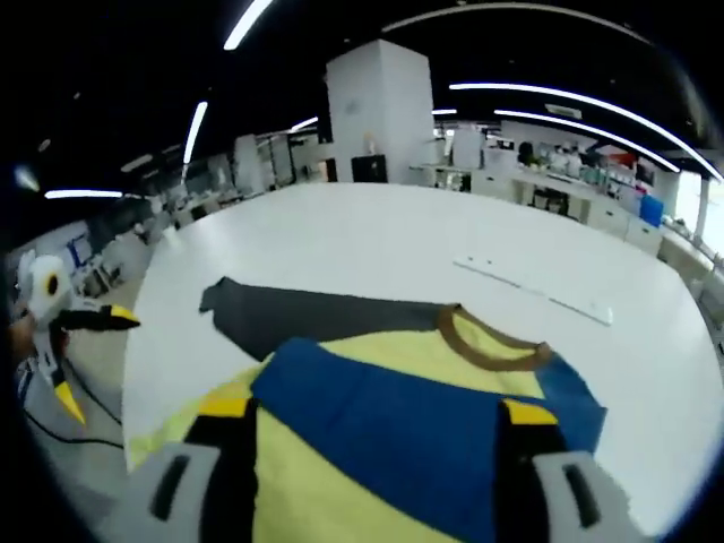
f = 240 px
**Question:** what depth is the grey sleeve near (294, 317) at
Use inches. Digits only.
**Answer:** 12

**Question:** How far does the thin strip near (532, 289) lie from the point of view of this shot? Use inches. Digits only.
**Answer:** 12

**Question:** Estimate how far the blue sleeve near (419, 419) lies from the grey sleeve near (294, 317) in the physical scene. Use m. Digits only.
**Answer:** 0.21

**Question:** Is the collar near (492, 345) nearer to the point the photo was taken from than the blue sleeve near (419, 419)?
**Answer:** no

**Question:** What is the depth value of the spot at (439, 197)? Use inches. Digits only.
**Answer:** 33

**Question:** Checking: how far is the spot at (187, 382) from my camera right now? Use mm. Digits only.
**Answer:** 209

